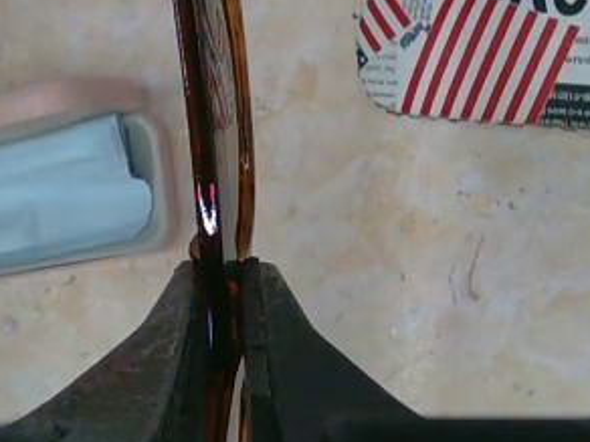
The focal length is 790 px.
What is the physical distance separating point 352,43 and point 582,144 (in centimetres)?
10.8

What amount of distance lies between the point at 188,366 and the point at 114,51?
325mm

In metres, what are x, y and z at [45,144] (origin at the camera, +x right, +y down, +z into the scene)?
(-0.122, -0.037, 0.378)

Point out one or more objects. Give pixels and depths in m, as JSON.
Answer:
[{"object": "flag-patterned case", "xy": [578, 51], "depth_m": 0.293}]

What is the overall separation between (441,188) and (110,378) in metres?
0.269

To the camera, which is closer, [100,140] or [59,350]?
[100,140]

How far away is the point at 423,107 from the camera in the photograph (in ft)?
1.054

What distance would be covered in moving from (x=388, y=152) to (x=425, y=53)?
53 mm

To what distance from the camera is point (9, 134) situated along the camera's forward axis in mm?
351

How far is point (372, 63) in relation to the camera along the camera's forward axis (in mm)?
326

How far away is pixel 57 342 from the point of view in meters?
0.398

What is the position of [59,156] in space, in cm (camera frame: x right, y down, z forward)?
(-11.5, -3.2, 38.1)

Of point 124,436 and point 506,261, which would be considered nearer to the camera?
point 124,436

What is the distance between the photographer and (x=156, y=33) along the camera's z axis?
0.388 m

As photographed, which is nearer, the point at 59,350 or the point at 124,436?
the point at 124,436

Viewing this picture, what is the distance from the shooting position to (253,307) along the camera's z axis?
0.117 meters

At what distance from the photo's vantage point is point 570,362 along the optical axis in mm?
325

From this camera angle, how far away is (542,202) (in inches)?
13.02
